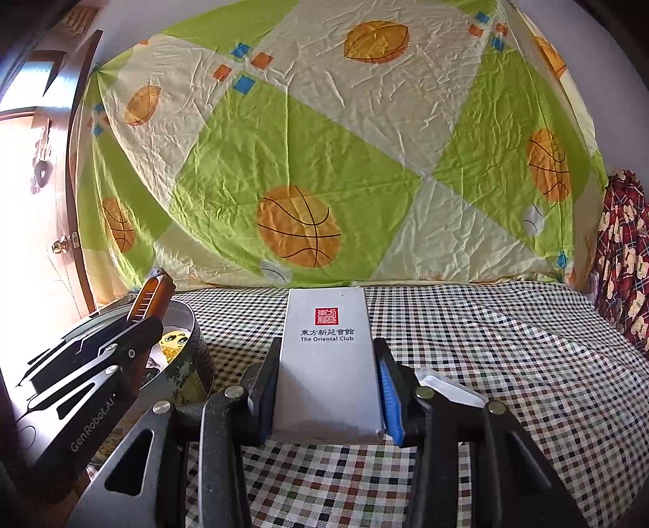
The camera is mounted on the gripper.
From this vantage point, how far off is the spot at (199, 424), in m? Looks like 0.065 meters.
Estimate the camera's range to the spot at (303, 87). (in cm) Looks like 35.8 centimeters.
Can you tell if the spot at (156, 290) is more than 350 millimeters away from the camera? no
